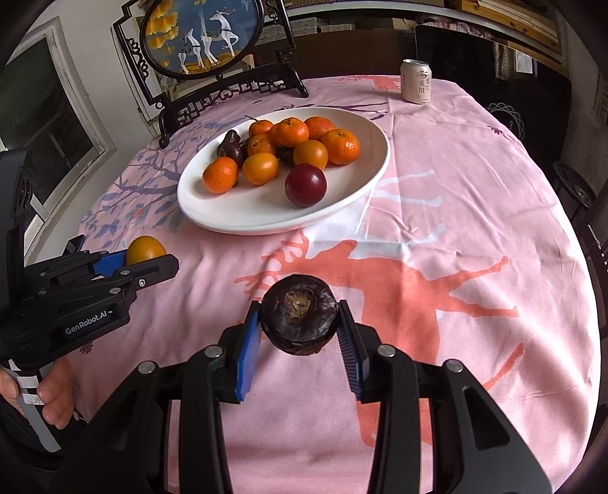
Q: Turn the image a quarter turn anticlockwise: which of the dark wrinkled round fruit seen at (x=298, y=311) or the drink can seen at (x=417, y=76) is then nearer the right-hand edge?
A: the dark wrinkled round fruit
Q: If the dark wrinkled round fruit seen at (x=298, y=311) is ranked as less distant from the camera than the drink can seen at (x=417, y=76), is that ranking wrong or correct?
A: correct
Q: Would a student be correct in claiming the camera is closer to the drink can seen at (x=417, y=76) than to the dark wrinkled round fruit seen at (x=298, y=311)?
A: no
